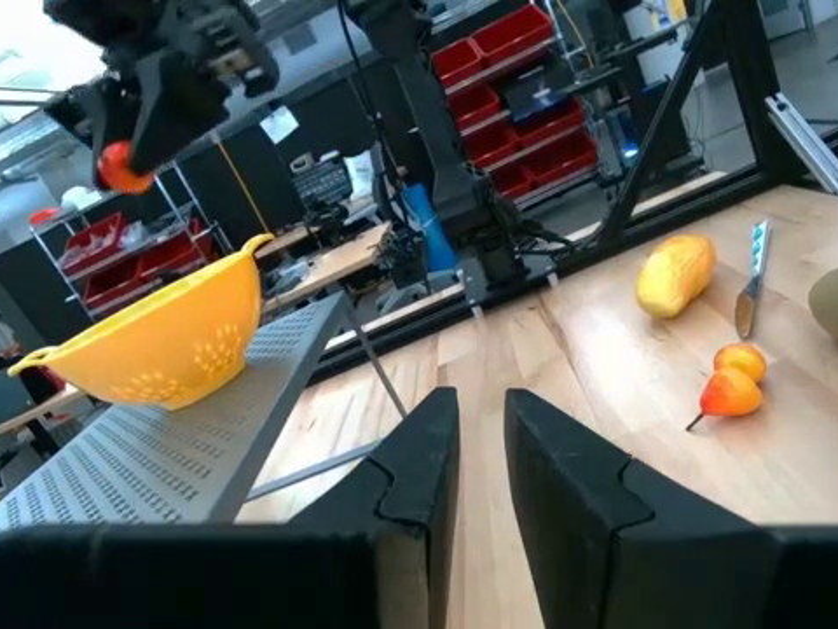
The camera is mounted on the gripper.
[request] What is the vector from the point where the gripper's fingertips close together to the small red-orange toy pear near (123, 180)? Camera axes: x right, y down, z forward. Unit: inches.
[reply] [-8.4, -4.3, 10.2]
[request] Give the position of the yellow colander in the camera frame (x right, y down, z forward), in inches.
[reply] [-6.6, 0.9, 13.4]
